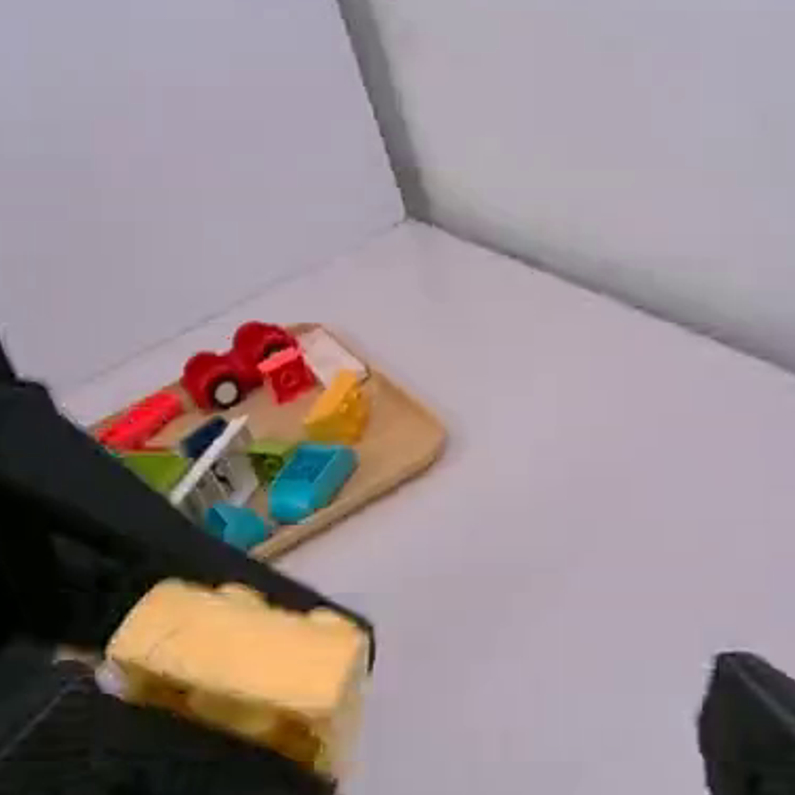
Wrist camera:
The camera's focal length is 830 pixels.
The fingertips would come level with the yellow block at 264,673 after a forward move of 0.018 m.
